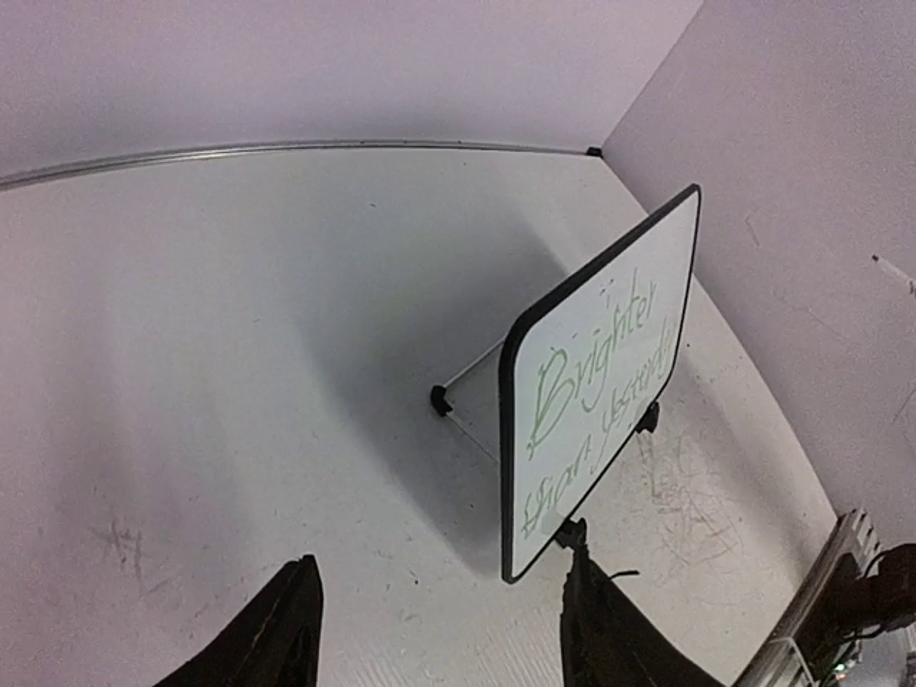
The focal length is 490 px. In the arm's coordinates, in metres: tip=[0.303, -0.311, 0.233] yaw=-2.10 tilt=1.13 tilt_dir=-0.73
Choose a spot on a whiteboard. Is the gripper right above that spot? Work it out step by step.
Whiteboard: at (601, 379)
Going straight down, the gripper lands at: (300, 619)
Gap right in the picture ≈ 0.152 m
Gap up in the picture ≈ 0.143 m
Picture right, in the arm's axes = (cos(yaw), sin(yaw)) = (cos(-2.10), sin(-2.10)) = (-0.505, -0.863)
Picture up, in the arm's axes = (-sin(yaw), cos(yaw)) = (0.863, -0.505)
Move = gap right × picture right + gap up × picture up = 0.152 × (-0.505, -0.863) + 0.143 × (0.863, -0.505) = (0.047, -0.203) m
Target = tip + move = (0.303, -0.311) + (0.047, -0.203) = (0.350, -0.514) m
Length of the move = √(0.047² + (-0.203)²) = 0.208 m
Lined up (within 0.02 m)? 0.208 ≥ 0.02, so no
